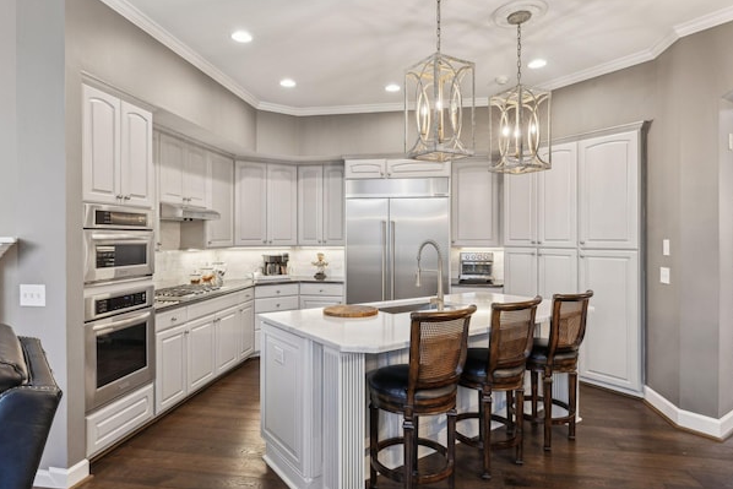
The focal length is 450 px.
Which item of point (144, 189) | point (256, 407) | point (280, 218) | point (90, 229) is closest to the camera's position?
point (90, 229)

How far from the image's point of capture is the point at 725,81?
10.4ft

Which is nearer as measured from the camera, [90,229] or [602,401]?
[90,229]

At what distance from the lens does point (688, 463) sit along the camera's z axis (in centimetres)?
287

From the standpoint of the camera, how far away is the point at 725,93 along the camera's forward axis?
3.16m

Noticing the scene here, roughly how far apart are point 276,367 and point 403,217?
2.99m

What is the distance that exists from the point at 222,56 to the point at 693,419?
472 cm

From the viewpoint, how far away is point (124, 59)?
2.96 metres

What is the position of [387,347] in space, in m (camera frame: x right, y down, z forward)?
(0.10, 0.49, 2.13)

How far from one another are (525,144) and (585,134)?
57.1 inches

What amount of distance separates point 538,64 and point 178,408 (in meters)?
4.39

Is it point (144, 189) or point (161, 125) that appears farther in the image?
point (161, 125)

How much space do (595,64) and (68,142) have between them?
168 inches

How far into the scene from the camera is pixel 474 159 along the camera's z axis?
5.31 metres

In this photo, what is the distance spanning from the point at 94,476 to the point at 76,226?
1.50m

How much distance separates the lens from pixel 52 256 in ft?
8.30

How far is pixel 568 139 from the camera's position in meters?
4.47

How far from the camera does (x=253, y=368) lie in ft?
16.2

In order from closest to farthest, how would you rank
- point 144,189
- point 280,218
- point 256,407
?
point 144,189 < point 256,407 < point 280,218

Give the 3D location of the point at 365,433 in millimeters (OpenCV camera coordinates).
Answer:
(-5, 1119, 2663)

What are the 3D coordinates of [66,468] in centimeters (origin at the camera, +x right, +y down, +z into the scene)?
(-170, 127, 252)

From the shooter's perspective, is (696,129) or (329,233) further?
(329,233)

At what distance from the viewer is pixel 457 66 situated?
13.4 feet
